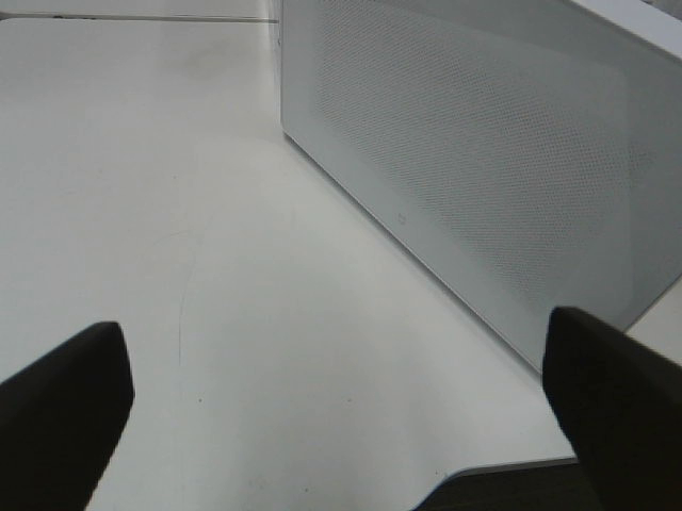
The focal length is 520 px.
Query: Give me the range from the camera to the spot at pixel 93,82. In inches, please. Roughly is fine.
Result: Approx. 24in.
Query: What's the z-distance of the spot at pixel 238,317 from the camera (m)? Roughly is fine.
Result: Approx. 0.41m.
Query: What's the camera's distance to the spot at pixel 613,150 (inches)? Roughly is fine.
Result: Approx. 10in.
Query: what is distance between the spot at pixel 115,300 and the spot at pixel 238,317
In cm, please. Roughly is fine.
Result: Approx. 10cm.
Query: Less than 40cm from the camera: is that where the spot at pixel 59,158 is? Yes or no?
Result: No.
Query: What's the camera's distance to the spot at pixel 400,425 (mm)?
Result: Approx. 367mm.
